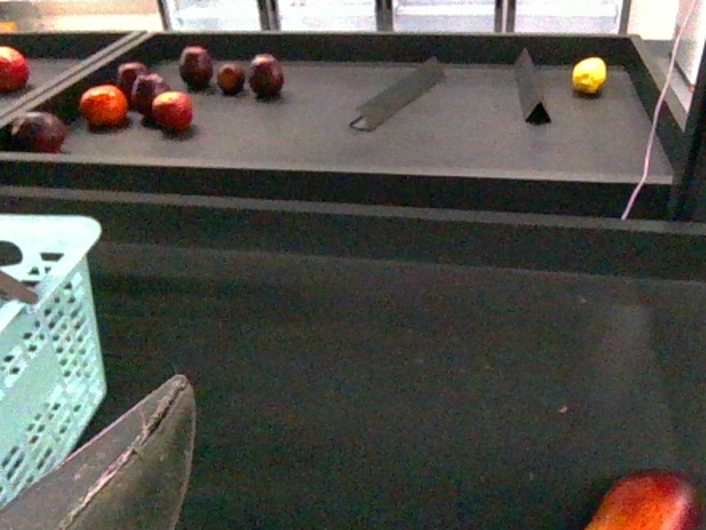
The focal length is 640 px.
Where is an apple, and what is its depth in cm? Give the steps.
Position in the image: (4, 64)
Edge pixels: (4, 47), (4, 92)
Apparent span = 92 − 47 = 45 px
Physical span ≈ 10.2 cm
Depth = focal length × physical span / apparent span = 640 × 10.2 / 45 = 145.1 cm
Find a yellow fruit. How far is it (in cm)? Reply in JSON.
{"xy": [589, 72], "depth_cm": 130.3}
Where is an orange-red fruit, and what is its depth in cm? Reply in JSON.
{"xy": [647, 517], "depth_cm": 45.6}
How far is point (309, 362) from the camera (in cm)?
67.7
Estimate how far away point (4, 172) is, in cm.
98.6
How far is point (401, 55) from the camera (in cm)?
150.9
